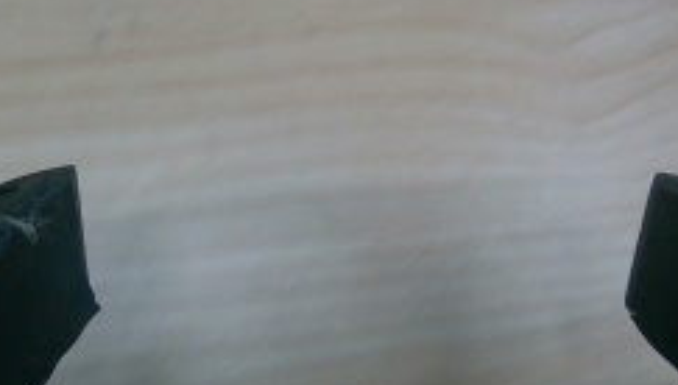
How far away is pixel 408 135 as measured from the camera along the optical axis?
14.7 cm

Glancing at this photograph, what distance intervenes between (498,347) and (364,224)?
0.120ft

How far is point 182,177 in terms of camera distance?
5.26 inches

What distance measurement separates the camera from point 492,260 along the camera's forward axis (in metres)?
0.132

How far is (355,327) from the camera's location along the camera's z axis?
12.1cm

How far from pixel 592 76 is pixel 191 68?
105mm

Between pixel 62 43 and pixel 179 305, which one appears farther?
pixel 62 43

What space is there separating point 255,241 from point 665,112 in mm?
111

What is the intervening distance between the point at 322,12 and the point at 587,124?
0.244 feet

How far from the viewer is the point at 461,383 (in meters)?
0.118

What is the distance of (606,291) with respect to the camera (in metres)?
0.132

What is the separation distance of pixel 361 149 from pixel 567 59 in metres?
0.066

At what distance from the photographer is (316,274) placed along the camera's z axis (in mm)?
126

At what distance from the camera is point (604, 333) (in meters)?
0.127

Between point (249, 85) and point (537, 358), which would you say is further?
point (249, 85)

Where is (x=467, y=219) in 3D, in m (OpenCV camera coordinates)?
(0.028, 0.006, 0.137)

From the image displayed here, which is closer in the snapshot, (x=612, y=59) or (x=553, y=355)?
(x=553, y=355)

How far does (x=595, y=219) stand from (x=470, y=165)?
30 mm

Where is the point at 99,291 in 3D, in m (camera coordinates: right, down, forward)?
(-0.048, 0.020, 0.118)

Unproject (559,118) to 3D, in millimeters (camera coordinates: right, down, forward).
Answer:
(55, -19, 155)

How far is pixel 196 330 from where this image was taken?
11.7cm
